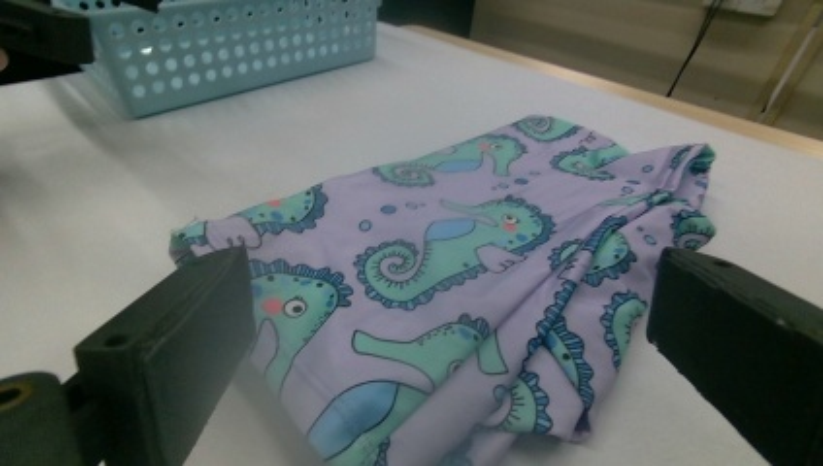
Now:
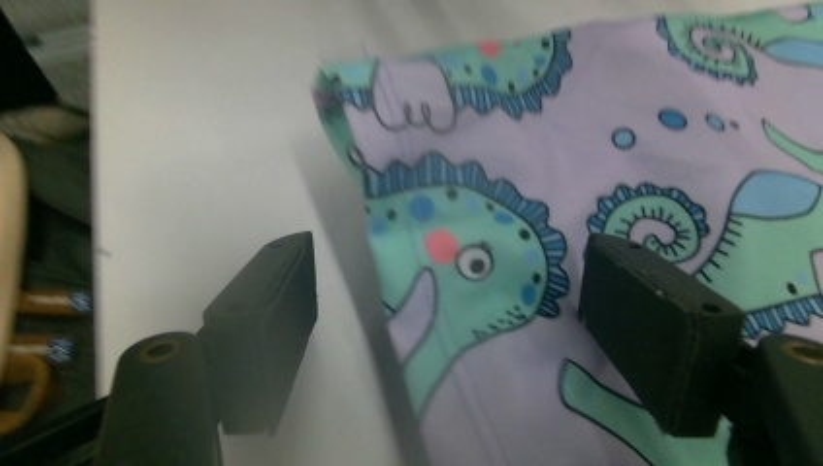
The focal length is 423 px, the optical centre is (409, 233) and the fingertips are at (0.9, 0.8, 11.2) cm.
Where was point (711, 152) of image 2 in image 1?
[412, 219]
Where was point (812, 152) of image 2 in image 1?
[470, 207]
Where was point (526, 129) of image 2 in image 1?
[307, 236]
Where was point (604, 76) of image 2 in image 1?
[347, 200]
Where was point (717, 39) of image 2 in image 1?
[409, 170]
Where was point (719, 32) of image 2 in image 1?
[409, 167]
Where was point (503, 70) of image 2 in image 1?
[286, 211]
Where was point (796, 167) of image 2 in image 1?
[461, 215]
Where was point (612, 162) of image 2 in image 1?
[361, 238]
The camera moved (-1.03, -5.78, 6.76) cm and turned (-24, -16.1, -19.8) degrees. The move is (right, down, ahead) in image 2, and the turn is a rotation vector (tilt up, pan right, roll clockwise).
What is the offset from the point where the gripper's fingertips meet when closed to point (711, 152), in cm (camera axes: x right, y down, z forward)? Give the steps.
Match in image 1: (412, 219)
Lens distortion: small
Corrected for the turn = (412, 219) rotated by (24, 16.1, 19.8) degrees = (581, 50)
Disparity in x = 581 − 711 = -130 px
Pixels from centre = 581 − 409 = 172 px
Depth = (focal length × move right − pixels from centre × move ahead) / disparity = (423 × (-1.03) − 172 × 6.76) / (-130) = (-435.69 − 1162.72) / (-130) = -1598.41 / (-130) = 12.3 cm
Right of the camera = (x − centre x) × depth / focal length = (711 − 409) × 12.3 / 423 = 8.8 cm
Down from the camera = (y − centre y) × depth / focal length = (152 − 233) × 12.3 / 423 = -2.4 cm
From the fingertips = (right, down, depth) − fingertips = (8.8, -2.4, 12.3) − (0.9, 0.8, 11.2) = (7.9, -3.2, 1.1) cm
If I closed now, would that point be between the fingertips? no
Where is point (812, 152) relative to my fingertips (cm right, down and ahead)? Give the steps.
Match in image 1: (470, 207)
Lens distortion: small
Corrected for the turn = (470, 207) rotated by (24, 16.1, 19.8) degrees = (656, 56)
Disparity in x = 656 − 812 = -156 px
Pixels from centre = 656 − 409 = 247 px
Depth = (focal length × move right − pixels from centre × move ahead) / disparity = (423 × (-1.03) − 247 × 6.76) / (-156) = (-435.69 − 1669.72) / (-156) = -2105.41 / (-156) = 13.5 cm
Right of the camera = (x − centre x) × depth / focal length = (812 − 409) × 13.5 / 423 = 12.9 cm
Down from the camera = (y − centre y) × depth / focal length = (152 − 233) × 13.5 / 423 = -2.6 cm
From the fingertips = (right, down, depth) − fingertips = (12.9, -2.6, 13.5) − (0.9, 0.8, 11.2) = (12.0, -3.4, 2.3) cm
If I closed now, would that point be between the fingertips? no
